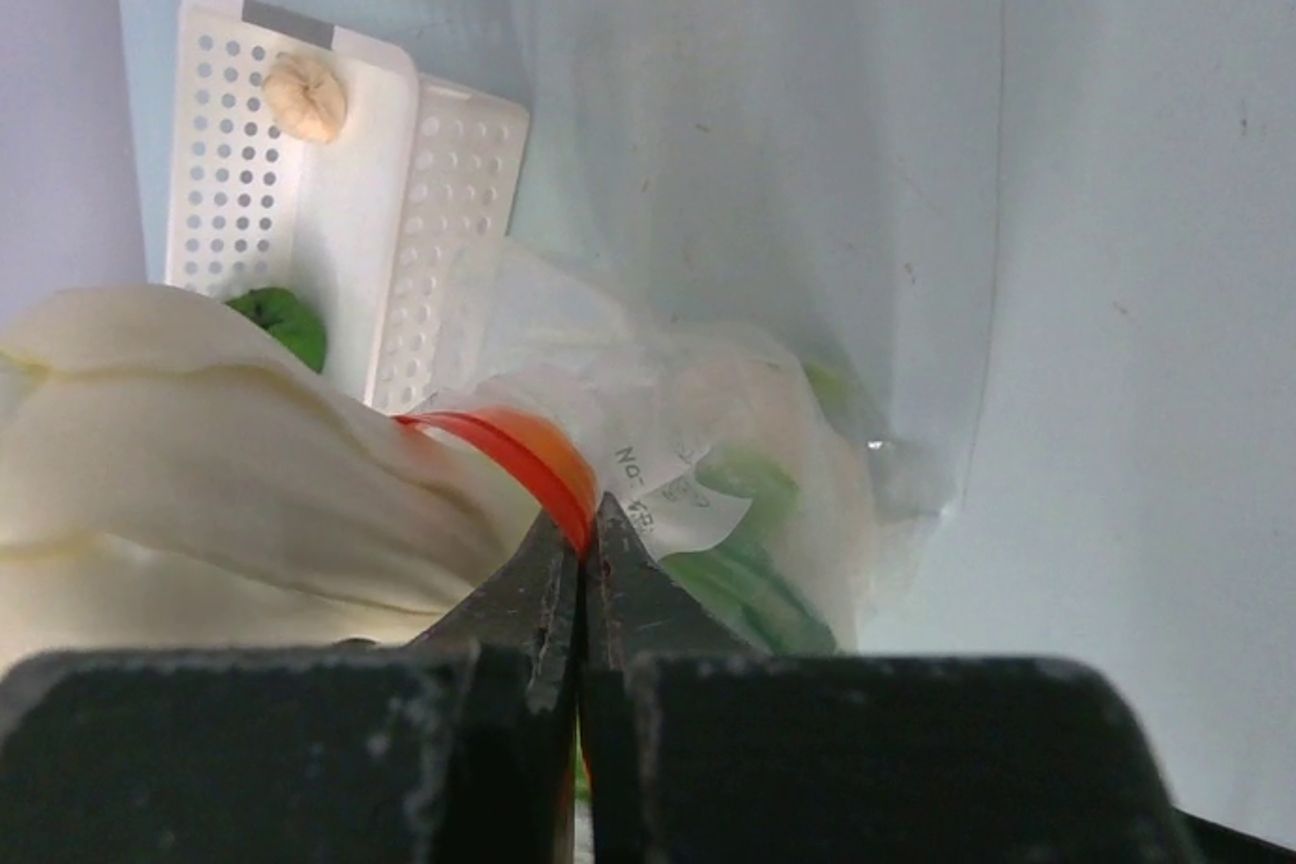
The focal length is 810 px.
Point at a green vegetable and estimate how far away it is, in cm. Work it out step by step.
Position in the image: (273, 301)
Opposite edges: (250, 291), (326, 349)
Size in pixels = sqrt((326 - 250)**2 + (349 - 291)**2) = 96 px
Real size ~ 6.0 cm
Depth = focal length * real size / size in pixels = 810 * 6.0 / 96 = 50.6 cm
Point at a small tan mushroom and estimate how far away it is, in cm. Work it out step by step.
Position in the image: (307, 98)
Opposite edges: (305, 57), (305, 139)
Size in pixels = 139 - 57 = 82 px
Real size ~ 4.6 cm
Depth = focal length * real size / size in pixels = 810 * 4.6 / 82 = 45.4 cm
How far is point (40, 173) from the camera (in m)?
0.660
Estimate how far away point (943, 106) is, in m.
0.290
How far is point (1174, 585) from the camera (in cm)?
27.0
